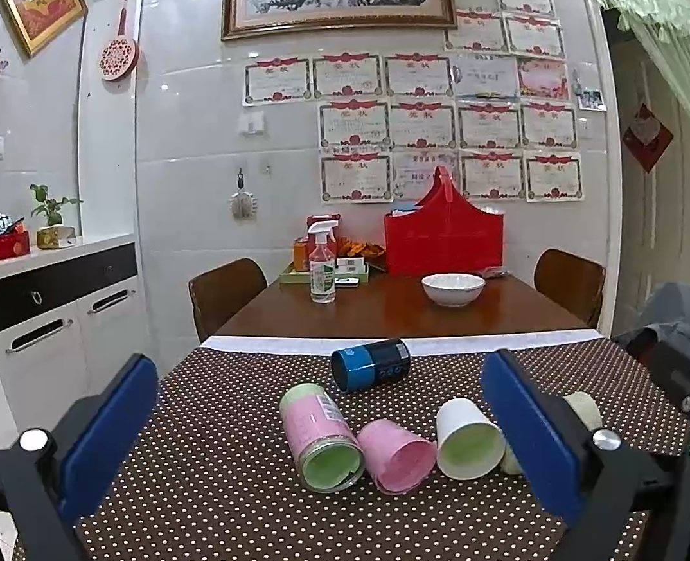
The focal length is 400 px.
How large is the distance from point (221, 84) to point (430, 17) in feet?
2.992

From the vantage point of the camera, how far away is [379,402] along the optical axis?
55.2cm

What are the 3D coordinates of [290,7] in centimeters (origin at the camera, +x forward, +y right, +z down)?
(134.0, -21.0, -112.1)

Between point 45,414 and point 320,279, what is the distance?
102.7 centimetres

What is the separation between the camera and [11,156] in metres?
1.101

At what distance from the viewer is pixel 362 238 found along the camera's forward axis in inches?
60.88

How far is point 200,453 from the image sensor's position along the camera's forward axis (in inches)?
16.74

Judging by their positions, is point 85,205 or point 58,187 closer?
point 58,187

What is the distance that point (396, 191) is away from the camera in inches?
59.02

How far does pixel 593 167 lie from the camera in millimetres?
1412

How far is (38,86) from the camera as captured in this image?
1.186 m

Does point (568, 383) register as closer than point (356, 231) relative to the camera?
Yes

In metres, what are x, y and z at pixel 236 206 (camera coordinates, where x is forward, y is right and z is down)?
(1.557, -0.445, -0.299)

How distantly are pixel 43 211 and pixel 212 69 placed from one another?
0.935 meters

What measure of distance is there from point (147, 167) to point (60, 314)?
0.781 meters

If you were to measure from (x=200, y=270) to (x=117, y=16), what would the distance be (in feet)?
4.376

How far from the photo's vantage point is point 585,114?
1.364 metres

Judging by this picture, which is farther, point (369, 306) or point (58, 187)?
point (58, 187)

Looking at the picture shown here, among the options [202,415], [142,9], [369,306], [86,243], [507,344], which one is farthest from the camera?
[142,9]

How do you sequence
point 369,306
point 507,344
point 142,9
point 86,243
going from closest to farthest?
point 507,344 < point 369,306 < point 86,243 < point 142,9

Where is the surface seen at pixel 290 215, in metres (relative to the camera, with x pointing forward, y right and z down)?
(1.548, -0.217, -0.257)

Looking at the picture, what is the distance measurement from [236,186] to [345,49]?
28.26 inches

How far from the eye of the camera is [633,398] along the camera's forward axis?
0.459 metres
